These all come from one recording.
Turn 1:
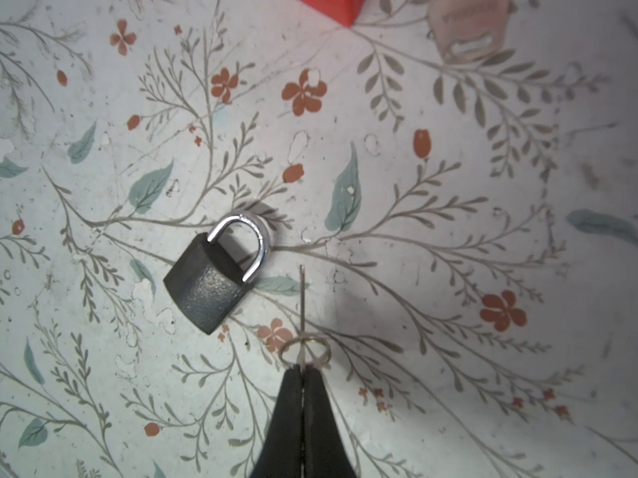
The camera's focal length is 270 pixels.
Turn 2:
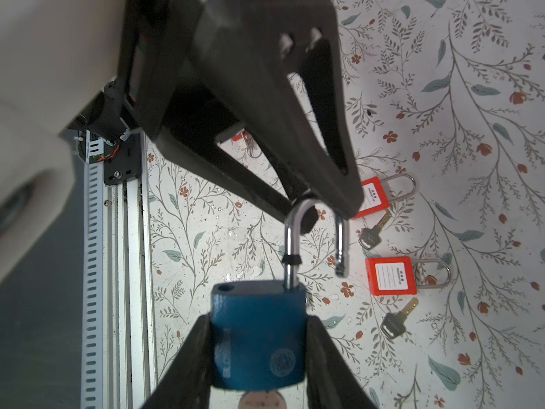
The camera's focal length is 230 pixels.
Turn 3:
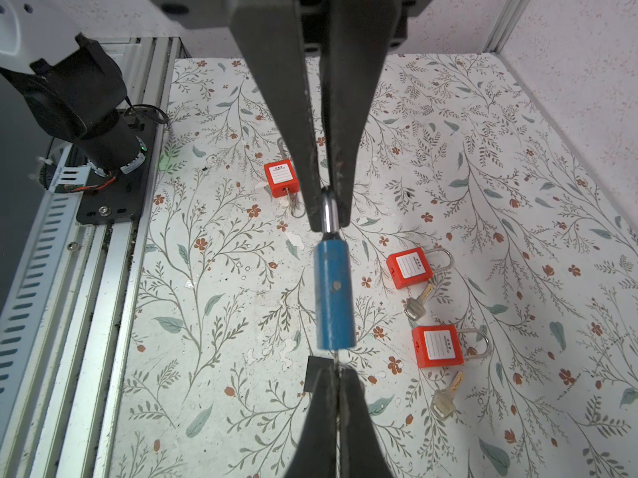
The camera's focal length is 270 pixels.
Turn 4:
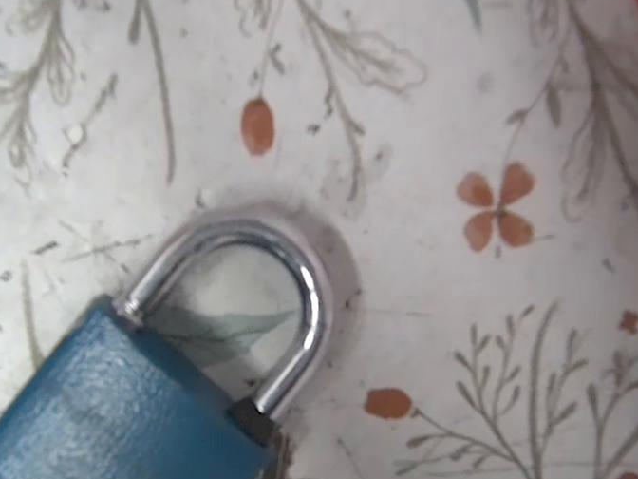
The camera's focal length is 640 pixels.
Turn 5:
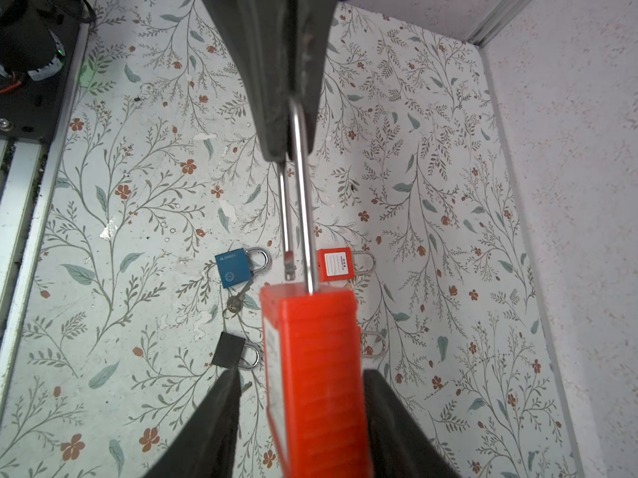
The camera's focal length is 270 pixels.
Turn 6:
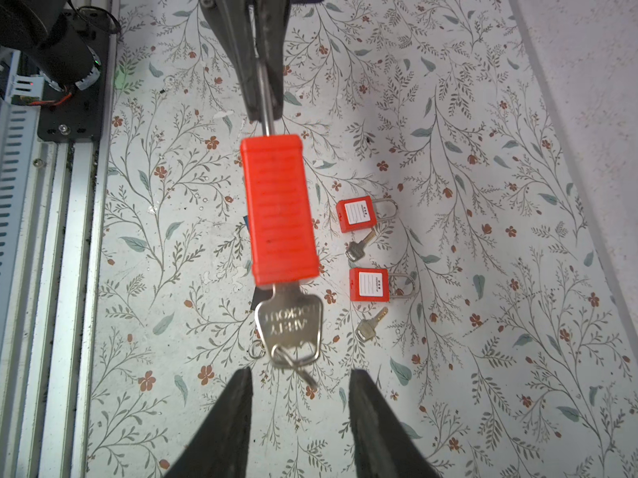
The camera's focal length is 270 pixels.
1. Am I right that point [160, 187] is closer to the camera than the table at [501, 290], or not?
Yes
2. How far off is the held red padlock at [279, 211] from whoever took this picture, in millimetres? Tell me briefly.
Looks like 87mm.
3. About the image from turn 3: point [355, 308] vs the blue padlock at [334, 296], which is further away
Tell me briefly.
That's point [355, 308].
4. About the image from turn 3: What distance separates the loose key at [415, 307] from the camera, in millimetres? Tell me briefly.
Roughly 322mm.
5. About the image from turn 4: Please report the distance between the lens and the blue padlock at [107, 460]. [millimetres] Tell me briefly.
Looks like 92mm.
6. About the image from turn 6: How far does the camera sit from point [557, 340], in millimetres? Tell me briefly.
Roughly 396mm from the viewpoint.
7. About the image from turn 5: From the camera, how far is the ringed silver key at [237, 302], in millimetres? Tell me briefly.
Somewhere near 314mm.
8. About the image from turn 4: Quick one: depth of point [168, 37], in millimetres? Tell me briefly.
It's roughly 105mm from the lens.
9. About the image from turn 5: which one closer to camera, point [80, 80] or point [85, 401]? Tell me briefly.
The closer one is point [85, 401].
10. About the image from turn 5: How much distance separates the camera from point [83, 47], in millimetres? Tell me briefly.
Somewhere near 312mm.
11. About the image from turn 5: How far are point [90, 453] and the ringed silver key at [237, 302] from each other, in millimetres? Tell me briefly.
I'd say 180mm.
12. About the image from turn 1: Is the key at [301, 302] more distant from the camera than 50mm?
Yes
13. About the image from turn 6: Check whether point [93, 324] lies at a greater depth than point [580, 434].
No
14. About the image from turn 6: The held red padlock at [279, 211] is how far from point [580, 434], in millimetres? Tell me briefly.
It comes to 509mm.
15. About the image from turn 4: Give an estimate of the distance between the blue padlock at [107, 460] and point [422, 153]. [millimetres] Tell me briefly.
My estimate is 69mm.
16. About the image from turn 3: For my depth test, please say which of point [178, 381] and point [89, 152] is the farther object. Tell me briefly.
Point [89, 152] is further.
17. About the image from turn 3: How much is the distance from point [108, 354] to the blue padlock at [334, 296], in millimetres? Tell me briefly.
I'd say 322mm.
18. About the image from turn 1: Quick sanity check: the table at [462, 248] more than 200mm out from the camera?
No
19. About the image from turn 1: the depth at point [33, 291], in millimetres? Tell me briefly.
It's about 148mm away.
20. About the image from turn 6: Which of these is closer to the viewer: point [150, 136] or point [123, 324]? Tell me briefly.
That would be point [123, 324].
